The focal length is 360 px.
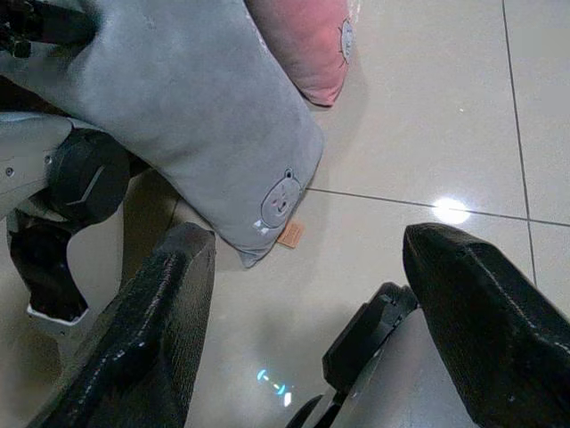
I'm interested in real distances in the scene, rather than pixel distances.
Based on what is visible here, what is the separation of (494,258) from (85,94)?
1.055 ft

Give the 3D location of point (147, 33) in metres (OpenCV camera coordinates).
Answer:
(-0.113, -0.144, 0.296)

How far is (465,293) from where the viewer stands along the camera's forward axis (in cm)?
7.2

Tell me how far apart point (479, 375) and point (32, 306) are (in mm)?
441

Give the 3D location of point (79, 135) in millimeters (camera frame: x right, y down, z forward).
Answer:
(-176, -64, 308)

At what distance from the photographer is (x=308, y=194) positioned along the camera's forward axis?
0.56 metres

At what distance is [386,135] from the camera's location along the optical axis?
23.17 inches

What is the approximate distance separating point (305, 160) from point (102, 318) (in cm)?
44.4

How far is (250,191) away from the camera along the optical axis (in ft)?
1.48

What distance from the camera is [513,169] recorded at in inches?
21.80

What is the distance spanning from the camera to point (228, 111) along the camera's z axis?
37.4 centimetres

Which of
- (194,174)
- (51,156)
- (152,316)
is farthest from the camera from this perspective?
(194,174)

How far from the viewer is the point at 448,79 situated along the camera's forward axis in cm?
62.8

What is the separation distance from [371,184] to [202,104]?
303 mm

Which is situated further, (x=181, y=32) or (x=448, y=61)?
(x=448, y=61)

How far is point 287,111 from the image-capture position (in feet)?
1.45

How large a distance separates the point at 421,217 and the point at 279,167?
0.23 meters

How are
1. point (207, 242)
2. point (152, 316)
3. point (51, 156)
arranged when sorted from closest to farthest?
point (152, 316)
point (207, 242)
point (51, 156)

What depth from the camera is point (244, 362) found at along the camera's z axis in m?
0.48

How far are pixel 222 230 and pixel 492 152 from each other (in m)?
0.43

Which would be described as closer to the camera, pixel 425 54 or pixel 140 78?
pixel 140 78

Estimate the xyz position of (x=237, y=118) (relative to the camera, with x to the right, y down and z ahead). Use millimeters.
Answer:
(-51, -97, 385)

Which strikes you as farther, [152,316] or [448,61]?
[448,61]
